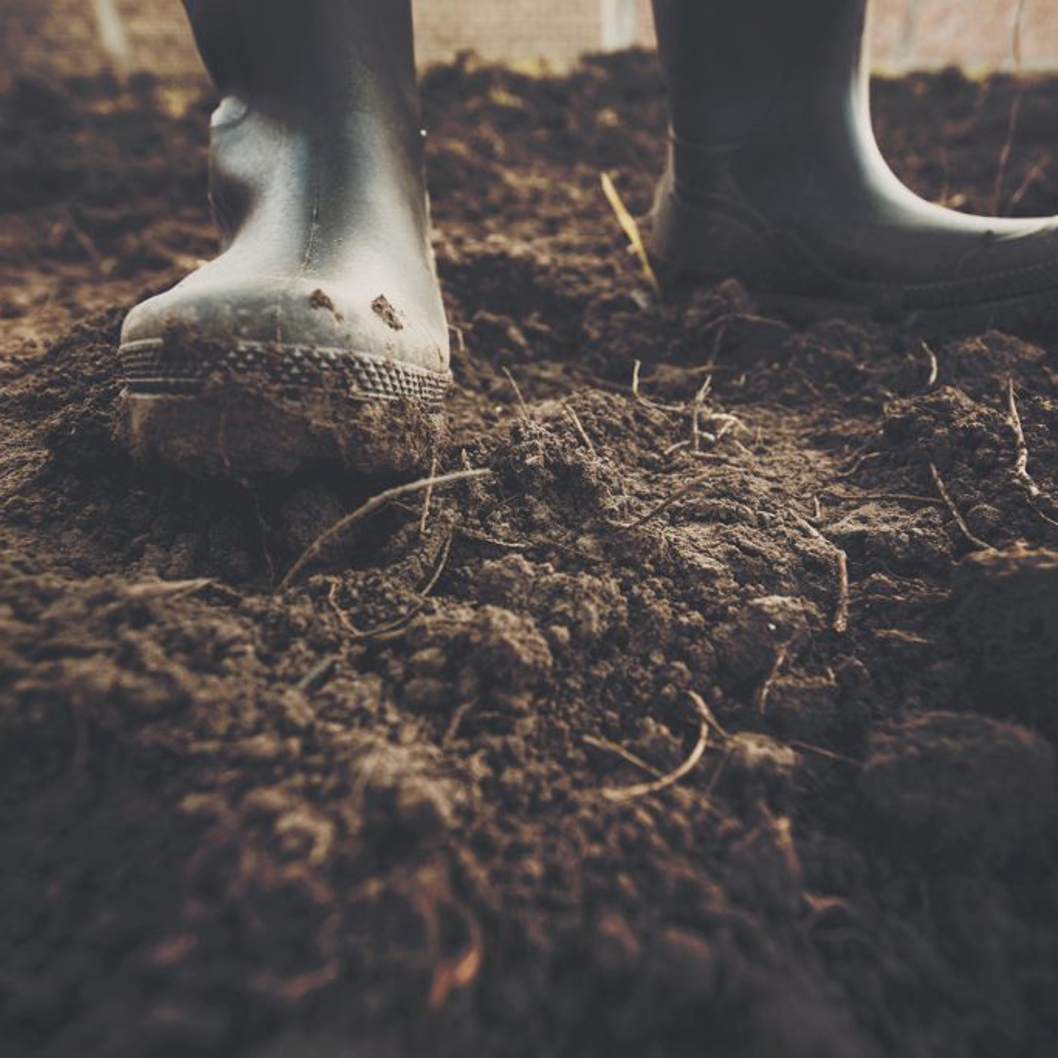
Looking through the camera, the boot sole seen at (972, 296) is about four hundred nine millimetres away.
The scene depth at the thin twig seen at (369, 511) is two hundred eighty-five millimetres.
The mud clump seen at (958, 787) and the surface at (731, 324) differ in depth, and the closer of them is the mud clump seen at (958, 787).
Out of the surface at (158, 380) and the surface at (563, 854), the one further from the camera is the surface at (158, 380).
Relative to the camera, the surface at (271, 370) sits at a depth of two hundred sixty-five millimetres.
Measured in 3D, the distance from the mud clump seen at (958, 787) to the thin twig seen at (369, 511) is two hundred eight millimetres.
